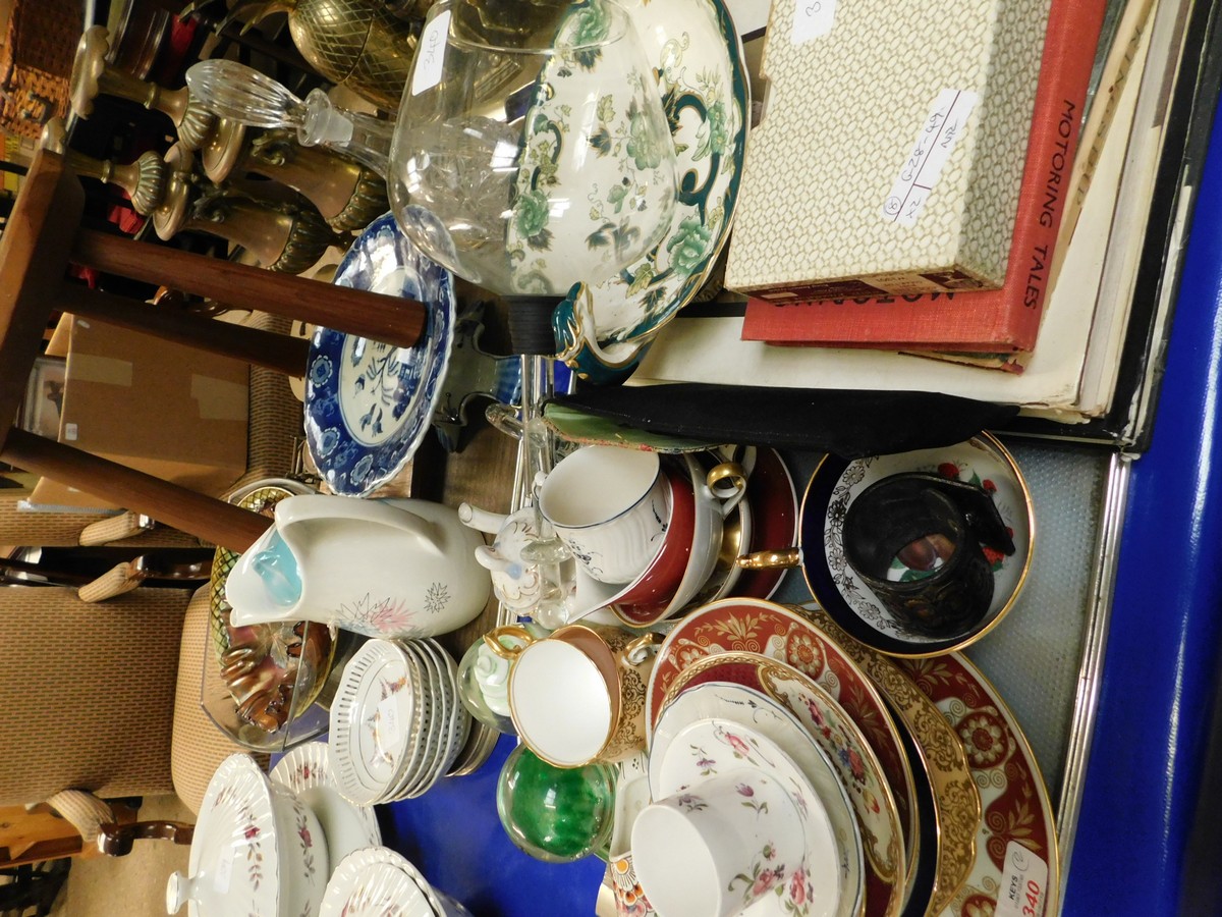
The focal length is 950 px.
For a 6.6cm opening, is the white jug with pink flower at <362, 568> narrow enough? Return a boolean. false
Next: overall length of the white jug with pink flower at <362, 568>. approx. 20.3cm
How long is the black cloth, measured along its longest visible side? approx. 23.3cm
